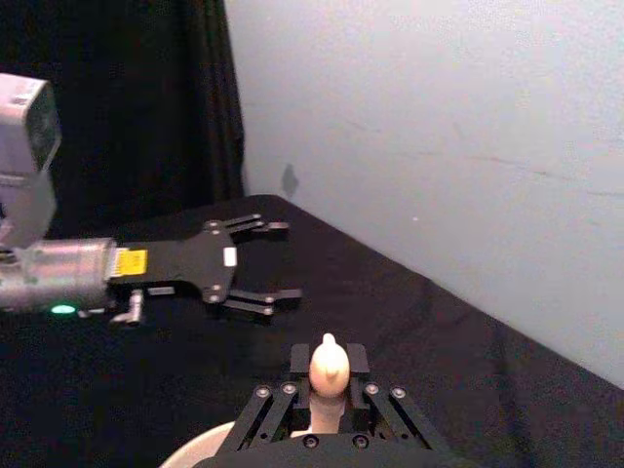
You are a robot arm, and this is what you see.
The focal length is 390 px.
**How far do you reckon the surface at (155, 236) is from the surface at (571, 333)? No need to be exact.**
About 632mm.

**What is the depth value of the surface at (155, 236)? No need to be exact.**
About 692mm.

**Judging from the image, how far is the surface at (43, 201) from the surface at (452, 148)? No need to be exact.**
About 396mm.

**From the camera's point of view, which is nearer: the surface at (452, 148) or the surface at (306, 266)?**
The surface at (452, 148).

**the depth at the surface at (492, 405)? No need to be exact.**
About 333mm.

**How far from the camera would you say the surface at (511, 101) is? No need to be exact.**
About 369mm.

